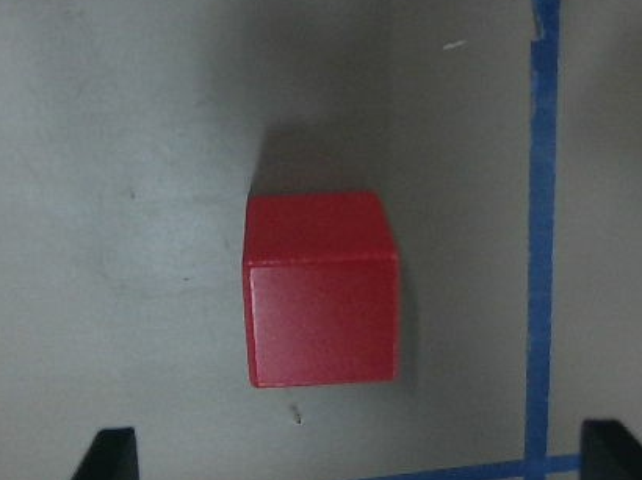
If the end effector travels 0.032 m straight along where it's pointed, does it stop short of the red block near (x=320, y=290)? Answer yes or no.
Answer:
yes
